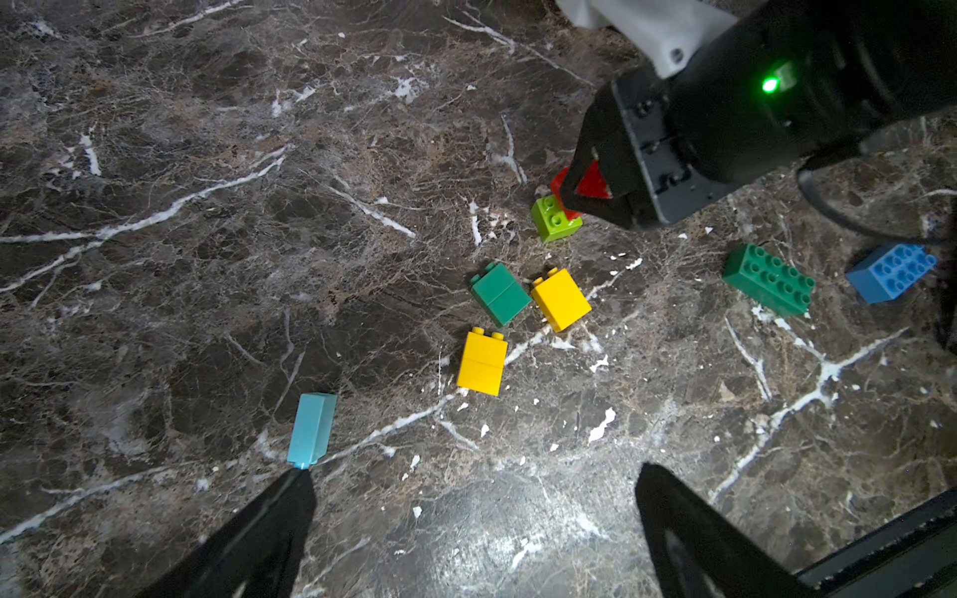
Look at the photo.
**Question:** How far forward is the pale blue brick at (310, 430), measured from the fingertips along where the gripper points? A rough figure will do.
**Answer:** Around 9 cm to go.

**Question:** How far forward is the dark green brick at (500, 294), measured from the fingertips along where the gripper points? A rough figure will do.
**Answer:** Around 17 cm to go.

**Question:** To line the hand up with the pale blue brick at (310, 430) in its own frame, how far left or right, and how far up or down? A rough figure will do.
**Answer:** It's 10 cm left and 8 cm down.

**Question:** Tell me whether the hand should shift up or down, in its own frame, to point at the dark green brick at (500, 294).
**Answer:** Move the gripper down.

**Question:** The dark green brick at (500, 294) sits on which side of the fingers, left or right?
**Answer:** It's right for the dark green brick at (500, 294).

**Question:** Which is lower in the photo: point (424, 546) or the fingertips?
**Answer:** Point (424, 546) is lower in the photo.

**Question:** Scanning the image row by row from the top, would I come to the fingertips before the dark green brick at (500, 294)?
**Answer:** No.

